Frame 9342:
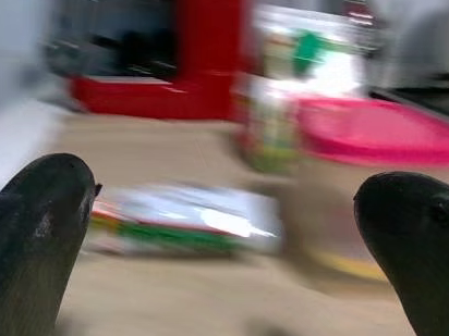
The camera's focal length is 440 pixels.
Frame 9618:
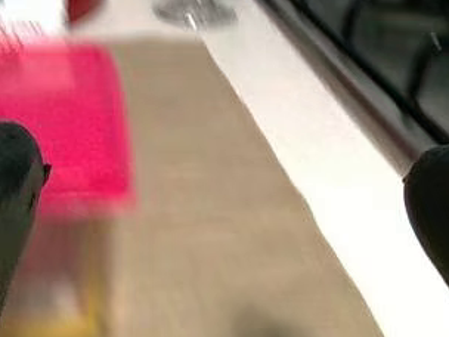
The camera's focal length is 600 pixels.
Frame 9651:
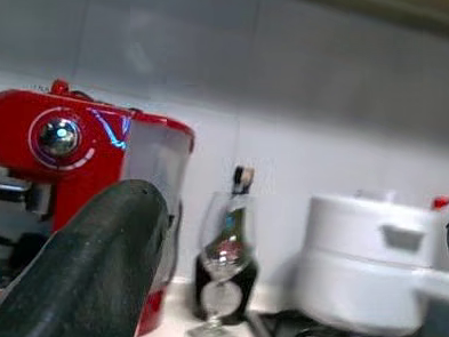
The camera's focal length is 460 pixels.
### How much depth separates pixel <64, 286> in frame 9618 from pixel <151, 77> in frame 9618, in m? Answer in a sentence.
From the camera, pixel <151, 77> in frame 9618 is more distant than pixel <64, 286> in frame 9618 by 0.150 m.

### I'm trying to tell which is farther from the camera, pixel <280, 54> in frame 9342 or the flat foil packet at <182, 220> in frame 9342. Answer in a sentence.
Between the flat foil packet at <182, 220> in frame 9342 and pixel <280, 54> in frame 9342, the one that lies farther from the camera is pixel <280, 54> in frame 9342.

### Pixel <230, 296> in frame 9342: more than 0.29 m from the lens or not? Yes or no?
no

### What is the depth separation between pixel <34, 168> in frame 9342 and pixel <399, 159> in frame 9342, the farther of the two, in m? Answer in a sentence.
The offset in depth of pixel <399, 159> in frame 9342 relative to pixel <34, 168> in frame 9342 is 0.083 m.

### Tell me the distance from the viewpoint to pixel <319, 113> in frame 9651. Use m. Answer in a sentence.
Pixel <319, 113> in frame 9651 sits 0.849 m from the camera.

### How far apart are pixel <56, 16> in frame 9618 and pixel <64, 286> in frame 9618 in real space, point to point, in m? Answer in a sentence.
From pixel <56, 16> in frame 9618 to pixel <64, 286> in frame 9618 it is 0.110 m.

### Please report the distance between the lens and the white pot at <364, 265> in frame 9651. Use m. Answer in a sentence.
The white pot at <364, 265> in frame 9651 lies at roughly 0.578 m from the camera.

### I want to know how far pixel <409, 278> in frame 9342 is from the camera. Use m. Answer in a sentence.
Pixel <409, 278> in frame 9342 sits 0.089 m from the camera.

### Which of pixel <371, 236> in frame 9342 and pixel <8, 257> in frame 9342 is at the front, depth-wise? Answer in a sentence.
Of pixel <371, 236> in frame 9342 and pixel <8, 257> in frame 9342, the shallower in depth is pixel <8, 257> in frame 9342.

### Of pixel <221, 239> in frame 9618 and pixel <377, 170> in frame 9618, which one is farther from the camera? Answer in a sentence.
Comparing how far pixel <377, 170> in frame 9618 and pixel <221, 239> in frame 9618 are from the camera, the farther is pixel <377, 170> in frame 9618.

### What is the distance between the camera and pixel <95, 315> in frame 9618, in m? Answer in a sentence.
Looking through the camera, pixel <95, 315> in frame 9618 is about 0.192 m away.

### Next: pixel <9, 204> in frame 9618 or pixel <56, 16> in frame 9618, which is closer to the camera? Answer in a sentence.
For pixel <9, 204> in frame 9618 versus pixel <56, 16> in frame 9618, closer to the camera is pixel <9, 204> in frame 9618.

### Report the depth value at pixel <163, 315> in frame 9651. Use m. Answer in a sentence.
The distance from the camera to pixel <163, 315> in frame 9651 is 0.696 m.

